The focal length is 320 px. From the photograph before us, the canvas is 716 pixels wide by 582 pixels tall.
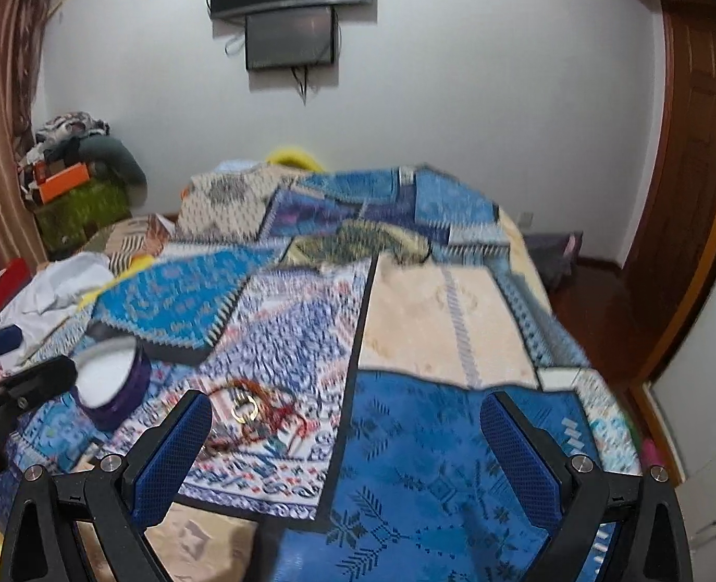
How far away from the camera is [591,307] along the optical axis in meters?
1.410

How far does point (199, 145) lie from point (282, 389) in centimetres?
160.3

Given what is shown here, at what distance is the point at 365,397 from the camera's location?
8.65 inches

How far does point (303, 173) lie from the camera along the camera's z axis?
83.3 centimetres

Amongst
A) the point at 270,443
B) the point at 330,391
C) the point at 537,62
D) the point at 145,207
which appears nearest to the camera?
the point at 270,443

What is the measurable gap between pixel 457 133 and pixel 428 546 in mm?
1570

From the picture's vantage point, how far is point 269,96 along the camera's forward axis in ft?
4.143

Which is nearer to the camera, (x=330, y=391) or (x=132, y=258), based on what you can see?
(x=330, y=391)

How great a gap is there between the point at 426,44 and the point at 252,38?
76.3 cm

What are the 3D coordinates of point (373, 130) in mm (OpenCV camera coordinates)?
(80, -744, 1365)

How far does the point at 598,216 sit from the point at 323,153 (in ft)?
5.376

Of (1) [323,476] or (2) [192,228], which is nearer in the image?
(1) [323,476]

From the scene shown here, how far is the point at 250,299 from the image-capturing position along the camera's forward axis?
0.374m

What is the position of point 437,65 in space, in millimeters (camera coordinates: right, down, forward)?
(372, -1015, 1162)

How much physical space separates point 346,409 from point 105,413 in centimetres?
21.2

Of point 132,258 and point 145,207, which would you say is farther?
point 145,207

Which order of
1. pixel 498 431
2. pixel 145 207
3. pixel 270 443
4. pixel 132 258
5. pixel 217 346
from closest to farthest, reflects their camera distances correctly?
pixel 498 431 < pixel 270 443 < pixel 217 346 < pixel 132 258 < pixel 145 207

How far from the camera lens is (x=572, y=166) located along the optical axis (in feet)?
4.500

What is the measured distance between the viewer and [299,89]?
1250 millimetres

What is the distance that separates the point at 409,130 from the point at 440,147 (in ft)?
0.551

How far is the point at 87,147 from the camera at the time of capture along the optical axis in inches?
41.10

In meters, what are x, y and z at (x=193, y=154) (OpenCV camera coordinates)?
(-0.839, -0.721, 1.405)

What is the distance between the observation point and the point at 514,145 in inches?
53.36
